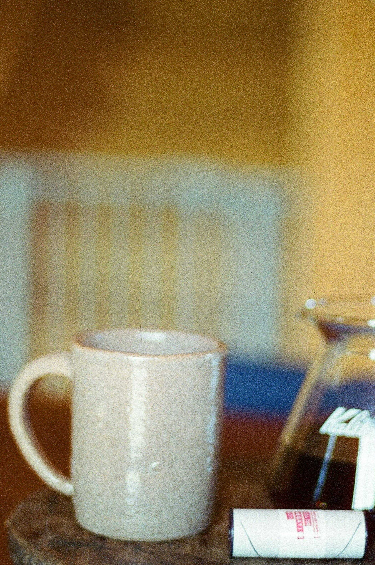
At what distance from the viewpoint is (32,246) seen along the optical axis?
11.8ft

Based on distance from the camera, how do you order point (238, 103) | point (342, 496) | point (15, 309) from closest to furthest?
point (342, 496)
point (15, 309)
point (238, 103)

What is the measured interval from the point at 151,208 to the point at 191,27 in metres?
0.90

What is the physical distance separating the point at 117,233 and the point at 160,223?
0.61 feet

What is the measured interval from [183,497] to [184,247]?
318cm

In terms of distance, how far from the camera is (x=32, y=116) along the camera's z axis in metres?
4.13

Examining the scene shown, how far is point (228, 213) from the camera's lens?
11.4 ft

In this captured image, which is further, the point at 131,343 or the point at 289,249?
the point at 289,249

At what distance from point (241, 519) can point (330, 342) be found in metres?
0.17

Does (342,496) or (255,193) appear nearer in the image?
(342,496)

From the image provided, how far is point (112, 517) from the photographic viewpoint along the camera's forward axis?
63 centimetres

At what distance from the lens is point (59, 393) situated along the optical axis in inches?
112

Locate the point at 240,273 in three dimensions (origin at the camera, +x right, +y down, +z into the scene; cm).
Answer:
(20, -4, 367)

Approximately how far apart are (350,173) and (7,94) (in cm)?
163

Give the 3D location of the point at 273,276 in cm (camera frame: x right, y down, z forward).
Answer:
(32, -2, 354)

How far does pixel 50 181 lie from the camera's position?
3.40 m

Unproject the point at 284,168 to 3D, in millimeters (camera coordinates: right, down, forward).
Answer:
(399, -469, 3891)

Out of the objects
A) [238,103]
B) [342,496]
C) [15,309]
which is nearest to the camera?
[342,496]

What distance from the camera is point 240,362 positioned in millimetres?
1384

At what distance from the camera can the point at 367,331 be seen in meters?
0.70

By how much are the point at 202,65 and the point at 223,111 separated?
0.71 feet

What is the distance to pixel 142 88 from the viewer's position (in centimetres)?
404

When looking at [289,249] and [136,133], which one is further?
[136,133]
